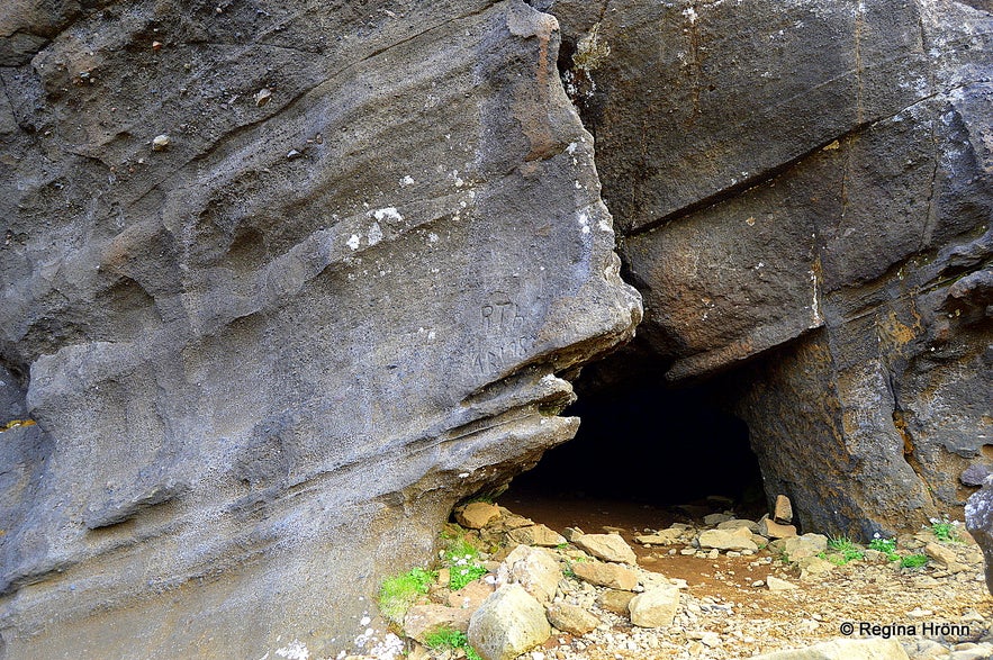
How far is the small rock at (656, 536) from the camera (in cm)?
521.5
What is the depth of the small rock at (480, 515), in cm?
444.9
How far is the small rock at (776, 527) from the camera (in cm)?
512.1
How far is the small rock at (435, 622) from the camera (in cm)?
352.9
